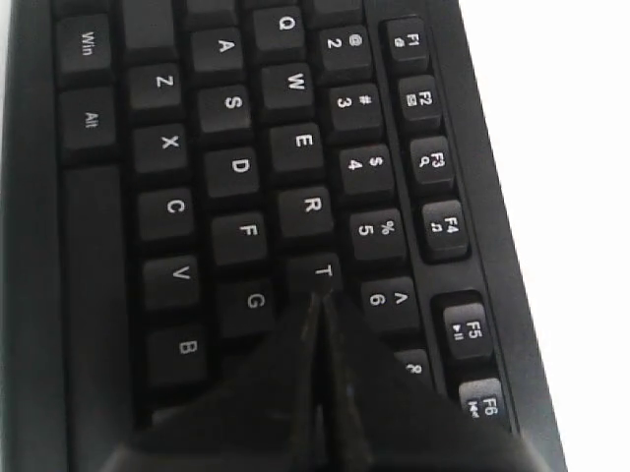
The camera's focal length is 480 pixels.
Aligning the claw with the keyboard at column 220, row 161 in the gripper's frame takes 0.03 m left and 0.04 m up.
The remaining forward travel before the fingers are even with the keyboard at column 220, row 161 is 0.03 m.
